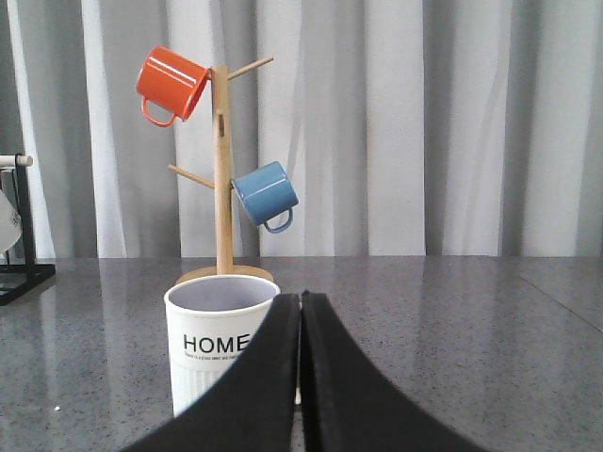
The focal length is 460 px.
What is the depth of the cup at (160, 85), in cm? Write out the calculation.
Real size ≈ 7.4 cm
Edges: (139, 75), (195, 103)
Apparent size = sqrt((195 - 139)^2 + (103 - 75)^2) = 63 px
Distance = focal length * real size / apparent size = 460 * 7.4 / 63 = 54.0 cm
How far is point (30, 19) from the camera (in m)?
0.733
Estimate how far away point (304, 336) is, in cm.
9.2
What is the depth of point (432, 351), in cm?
43.2
